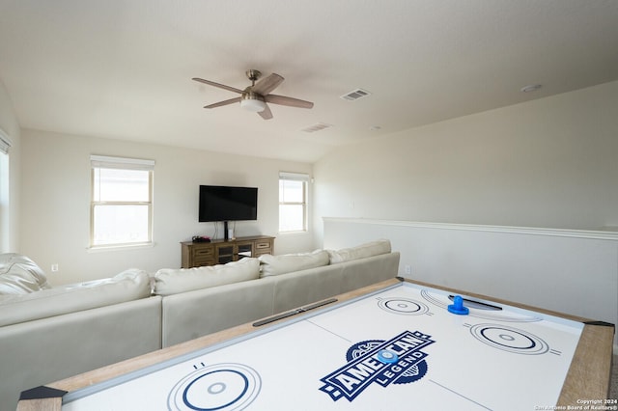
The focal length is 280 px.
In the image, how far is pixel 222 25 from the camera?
2.02 metres

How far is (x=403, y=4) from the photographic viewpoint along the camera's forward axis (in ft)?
5.97

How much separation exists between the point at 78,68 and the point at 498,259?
4804 millimetres

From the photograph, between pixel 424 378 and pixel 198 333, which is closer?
pixel 424 378

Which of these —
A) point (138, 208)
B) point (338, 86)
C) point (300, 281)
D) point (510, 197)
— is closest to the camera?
point (300, 281)

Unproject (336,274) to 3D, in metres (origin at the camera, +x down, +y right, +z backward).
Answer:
(0.55, 0.22, -2.21)

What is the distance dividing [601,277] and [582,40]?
209 cm

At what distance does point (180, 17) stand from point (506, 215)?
14.3 feet

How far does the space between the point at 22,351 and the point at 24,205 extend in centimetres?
391

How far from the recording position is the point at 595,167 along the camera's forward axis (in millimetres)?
3162

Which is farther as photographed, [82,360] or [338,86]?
[338,86]

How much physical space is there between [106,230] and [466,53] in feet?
17.6

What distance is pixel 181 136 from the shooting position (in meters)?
4.75

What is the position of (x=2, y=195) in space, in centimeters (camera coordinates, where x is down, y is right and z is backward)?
(-11, -325, -294)

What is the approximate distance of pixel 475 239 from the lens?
11.2 ft

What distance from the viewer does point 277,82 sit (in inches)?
88.6

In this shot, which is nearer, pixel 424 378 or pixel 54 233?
pixel 424 378

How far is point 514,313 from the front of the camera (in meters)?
1.44

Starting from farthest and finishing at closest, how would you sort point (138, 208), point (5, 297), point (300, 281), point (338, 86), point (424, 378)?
1. point (138, 208)
2. point (338, 86)
3. point (300, 281)
4. point (5, 297)
5. point (424, 378)

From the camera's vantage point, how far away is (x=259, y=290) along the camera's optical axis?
5.85 feet

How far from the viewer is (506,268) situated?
3170 mm

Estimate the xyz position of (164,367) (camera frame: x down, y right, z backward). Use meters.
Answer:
(0.53, -0.48, -0.91)

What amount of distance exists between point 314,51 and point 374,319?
218cm
